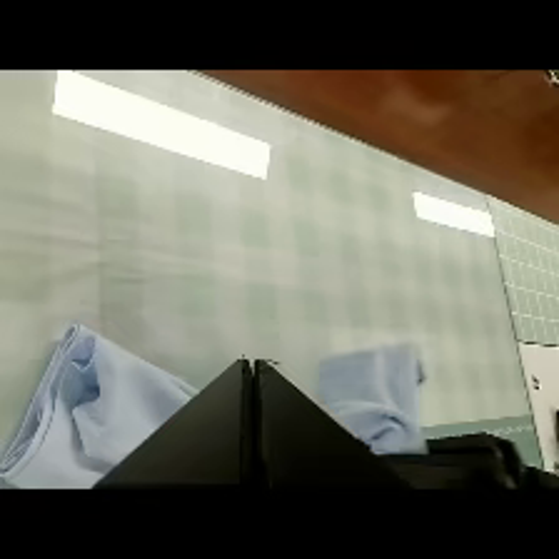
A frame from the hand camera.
The camera's distance to the spot at column 308, row 338 is greater than its distance to the spot at column 76, row 208 by 14.7 cm.
The spot at column 21, row 403 sits 40.1 cm from the camera.
The distance from the camera to the spot at column 150, row 283 is 49.6 cm.
Checking the spot at column 96, row 413 against the spot at column 343, row 170, the one with less depth is the spot at column 96, row 413.
From the viewpoint of this photo, the spot at column 218, row 288 is 54.6 cm away.
The spot at column 308, row 338 and the spot at column 150, row 283 are 18.9 cm apart.
Going straight from the spot at column 218, row 288 to the spot at column 96, row 413 covers 16.5 cm.
